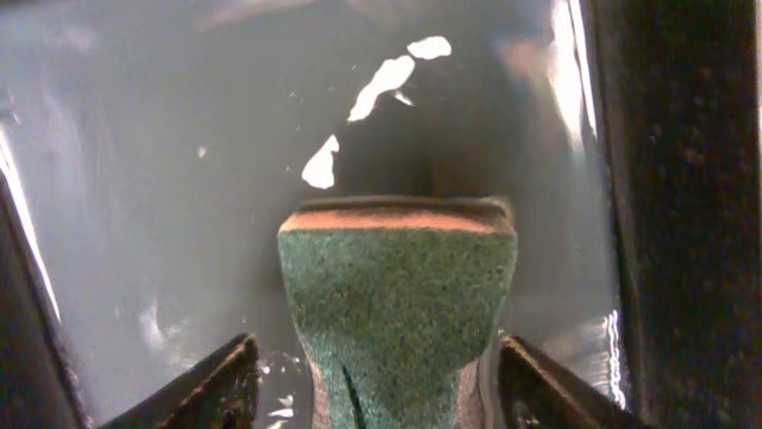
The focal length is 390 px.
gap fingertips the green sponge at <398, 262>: 2.9 centimetres
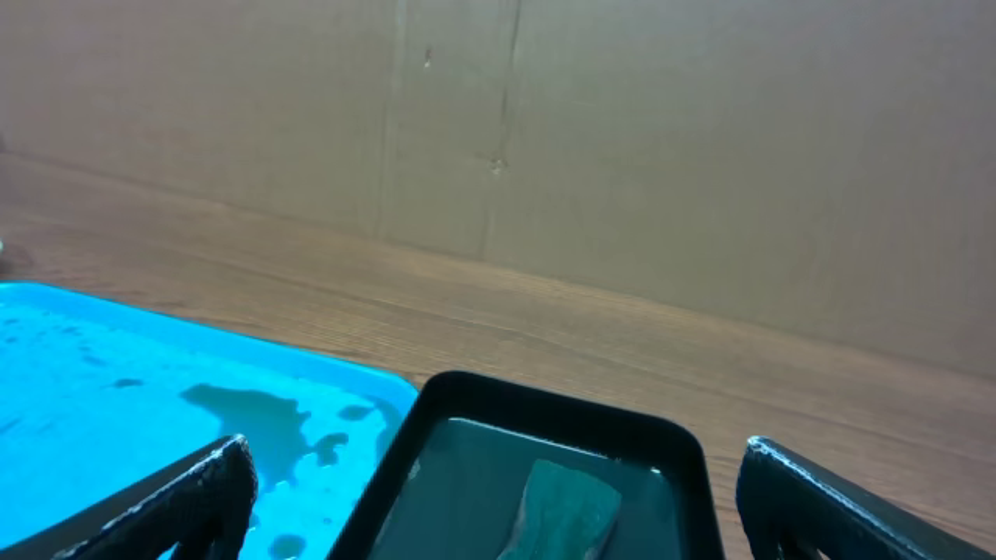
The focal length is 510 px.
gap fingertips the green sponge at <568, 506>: 21.3 centimetres
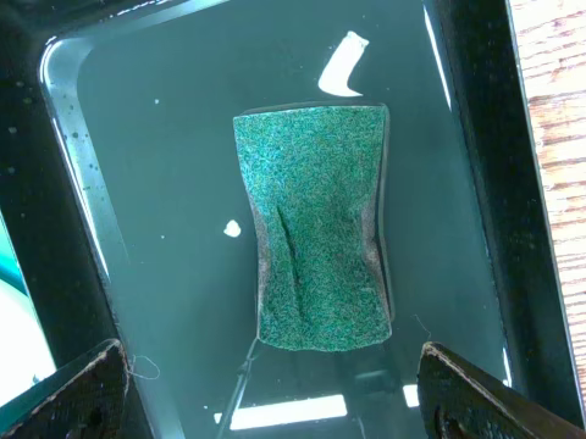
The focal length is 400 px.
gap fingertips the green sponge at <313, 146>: 7.8 centimetres
